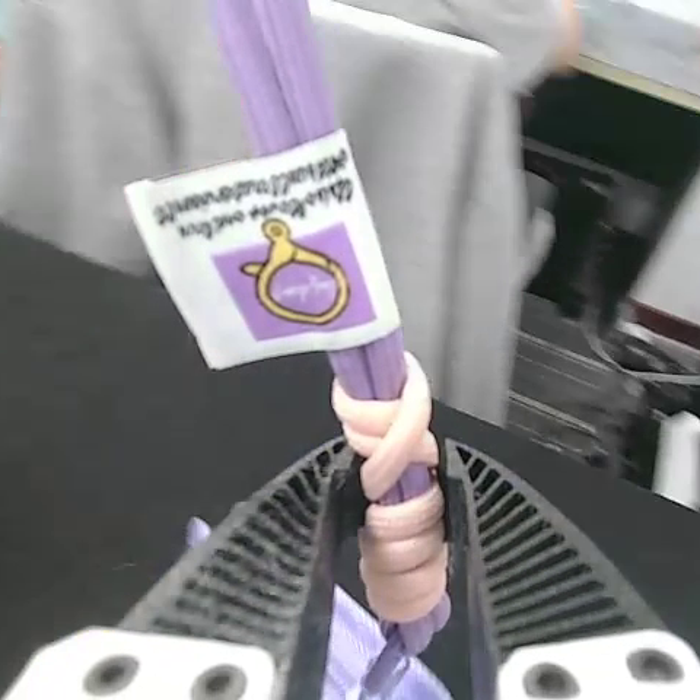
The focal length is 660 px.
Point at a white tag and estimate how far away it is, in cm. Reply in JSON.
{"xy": [264, 247], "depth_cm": 9.4}
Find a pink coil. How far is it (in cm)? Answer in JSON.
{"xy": [403, 550], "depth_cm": 12.7}
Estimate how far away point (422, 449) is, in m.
0.122
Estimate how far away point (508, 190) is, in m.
0.572
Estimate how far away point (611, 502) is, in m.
0.507
